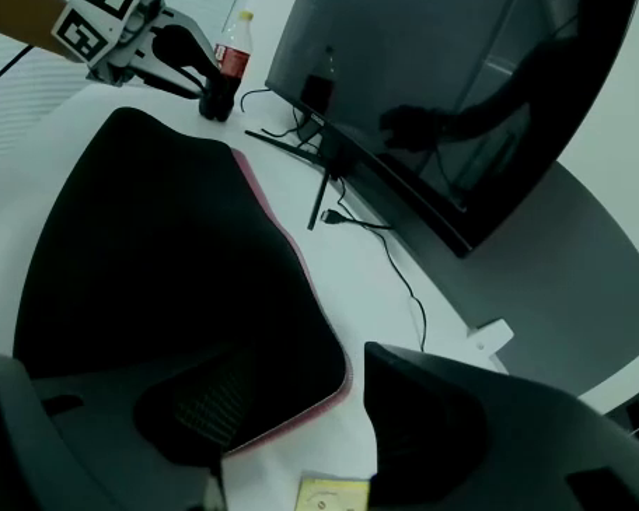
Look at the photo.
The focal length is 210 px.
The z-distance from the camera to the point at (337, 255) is 10.5in.
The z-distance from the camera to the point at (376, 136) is 9.9in.
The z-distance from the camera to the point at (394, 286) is 11.0in.
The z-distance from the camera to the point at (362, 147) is 10.7in.
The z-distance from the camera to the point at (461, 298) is 11.9in.
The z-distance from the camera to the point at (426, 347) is 8.9in.
